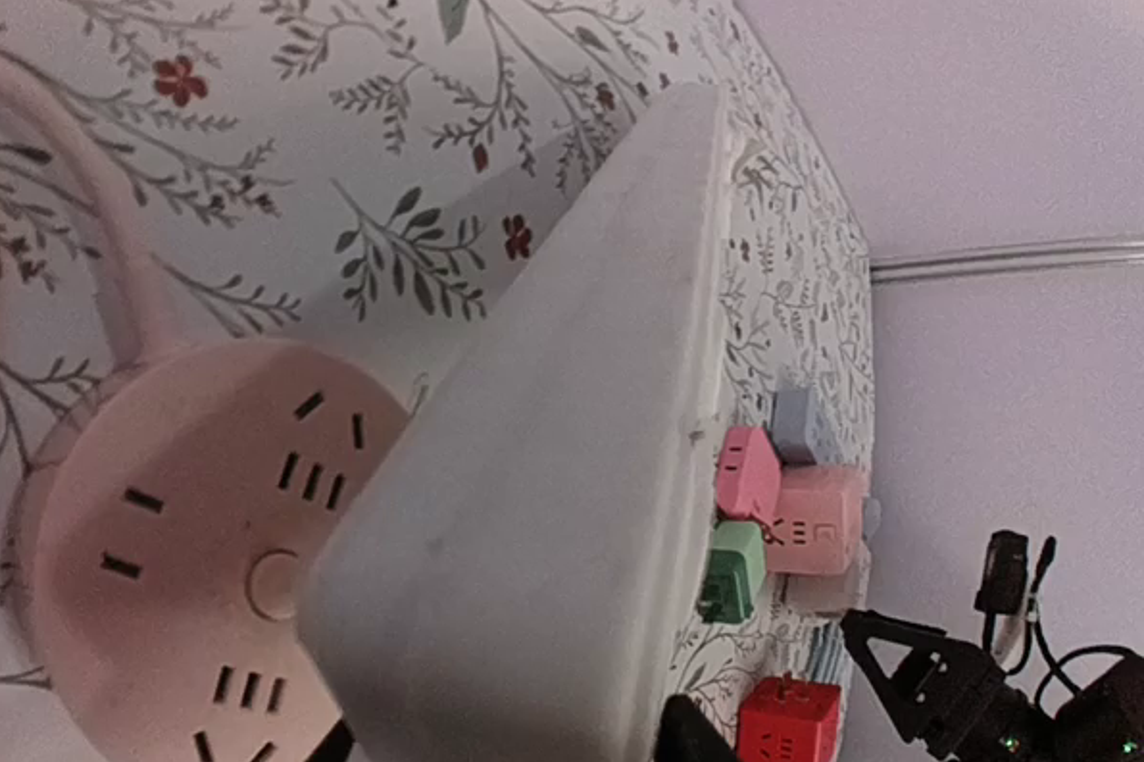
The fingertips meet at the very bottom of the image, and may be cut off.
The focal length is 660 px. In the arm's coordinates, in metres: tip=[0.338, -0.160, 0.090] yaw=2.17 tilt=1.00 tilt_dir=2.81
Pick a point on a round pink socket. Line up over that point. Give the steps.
Round pink socket: at (202, 593)
Where the gripper would land: (316, 653)
Error right in the picture ≈ -0.026 m
Error up in the picture ≈ 0.017 m
Picture right, in the arm's axes = (cos(yaw), sin(yaw)) = (cos(2.17), sin(2.17)) = (-0.564, 0.826)
Picture up, in the arm's axes = (-sin(yaw), cos(yaw)) = (-0.826, -0.564)
Move = error right · picture right + error up · picture up = -0.026 · (-0.564, 0.826) + 0.017 · (-0.826, -0.564) = (0.001, -0.031) m
New position = tip + move = (0.338, -0.160) + (0.001, -0.031) = (0.339, -0.191) m
Distance to move = √(0.001² + (-0.031)²) = 0.031 m
Lined up before the move (within 0.02 m)? 0.031 ≥ 0.02, so no
